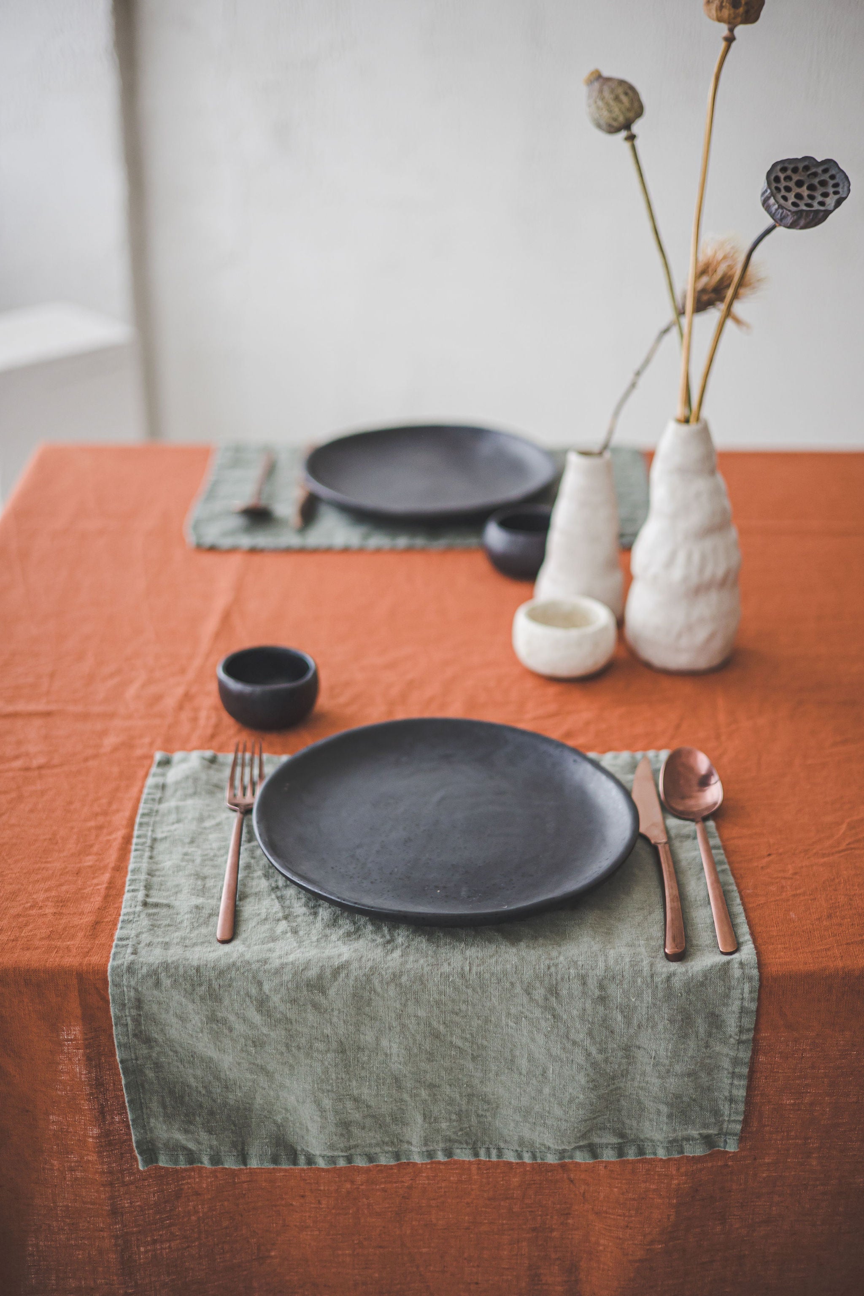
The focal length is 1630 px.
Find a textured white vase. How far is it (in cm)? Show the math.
Location: (684, 560)
Opposite edges: (681, 669), (689, 425)
Size in the image = √((689 − 681)² + (669 − 425)²) = 244 px
Real size ≈ 19.7 cm
Depth = focal length × real size / size in the image = 1630 × 19.7 / 244 = 131.6 cm
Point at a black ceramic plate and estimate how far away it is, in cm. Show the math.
Location: (444, 821)
Opposite edges: (253, 818), (636, 826)
Size in the image = √((636 − 253)² + (826 − 818)²) = 383 px
Real size ≈ 26.6 cm
Depth = focal length × real size / size in the image = 1630 × 26.6 / 383 = 113.2 cm
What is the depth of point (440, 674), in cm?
134.1
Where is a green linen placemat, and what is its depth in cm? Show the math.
Location: (415, 1011)
Opposite edges: (109, 980), (751, 1037)
Size in the image = √((751 − 109)² + (1037 − 980)²) = 645 px
Real size ≈ 40.5 cm
Depth = focal length × real size / size in the image = 1630 × 40.5 / 645 = 102.3 cm
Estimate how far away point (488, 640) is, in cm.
140.0
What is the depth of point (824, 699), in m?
1.31
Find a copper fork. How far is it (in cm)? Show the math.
Location: (240, 808)
Opposite edges: (222, 942), (253, 743)
Size in the image = √((253 − 222)² + (942 − 743)²) = 201 px
Real size ≈ 14.2 cm
Depth = focal length × real size / size in the image = 1630 × 14.2 / 201 = 115.2 cm
